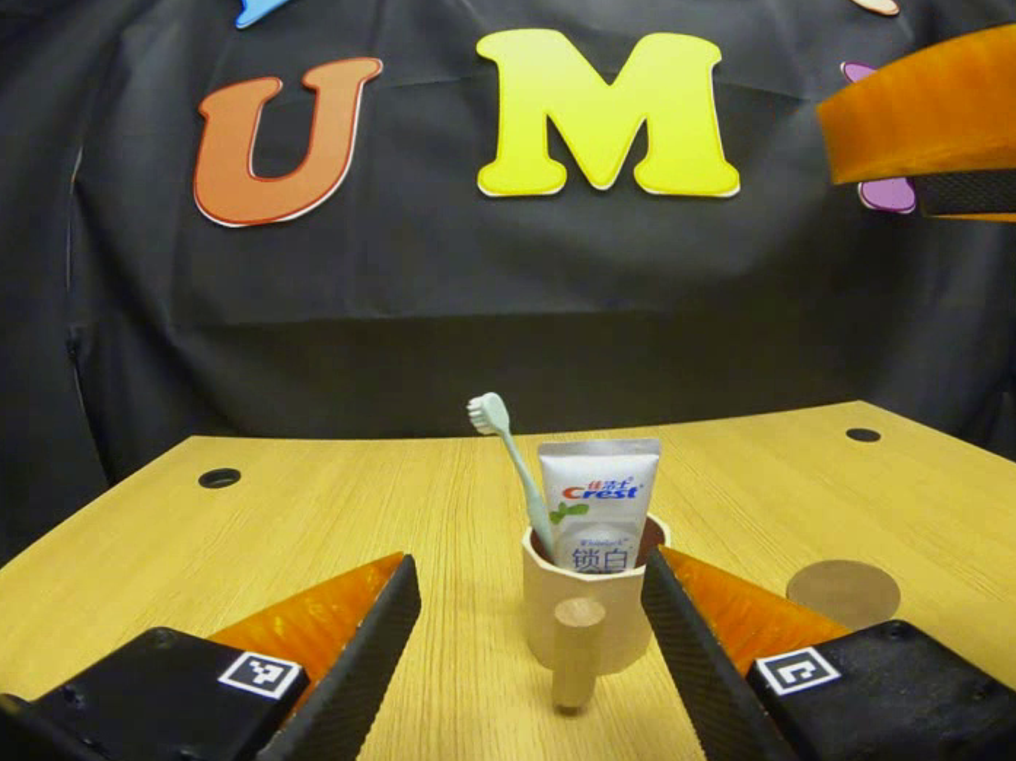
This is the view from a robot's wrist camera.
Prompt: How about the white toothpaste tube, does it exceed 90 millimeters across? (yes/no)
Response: no

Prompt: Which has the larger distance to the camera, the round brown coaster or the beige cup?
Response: the round brown coaster

